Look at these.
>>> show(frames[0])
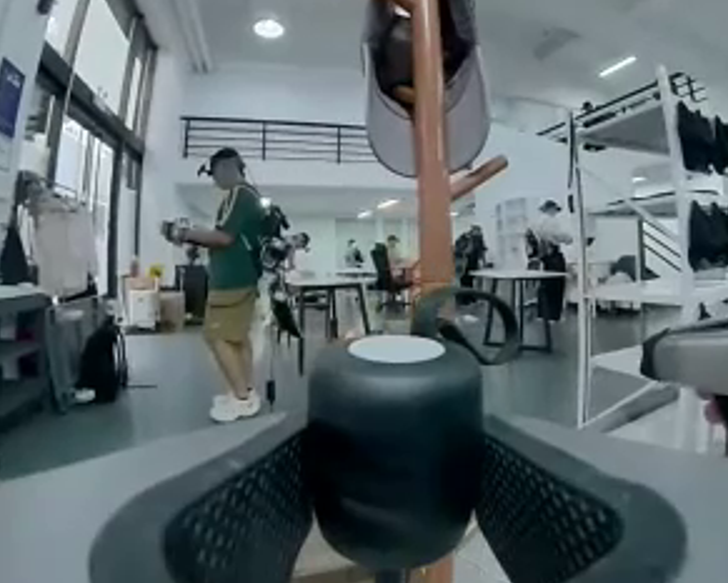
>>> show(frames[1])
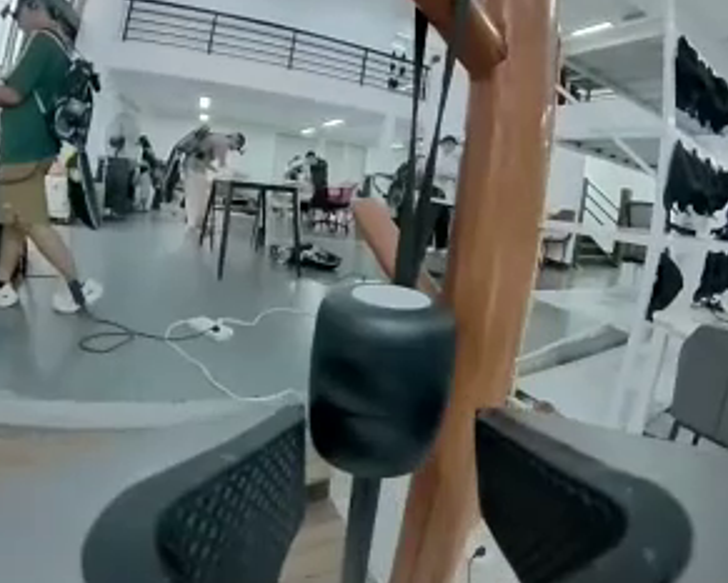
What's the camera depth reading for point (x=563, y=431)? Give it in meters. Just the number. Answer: 0.08
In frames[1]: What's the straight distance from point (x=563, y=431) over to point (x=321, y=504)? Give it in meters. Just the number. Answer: 1.32
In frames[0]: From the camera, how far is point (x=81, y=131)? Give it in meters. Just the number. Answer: 3.17
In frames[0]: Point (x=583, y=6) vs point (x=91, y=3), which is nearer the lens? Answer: point (x=583, y=6)
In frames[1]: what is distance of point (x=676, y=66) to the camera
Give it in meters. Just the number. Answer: 0.98
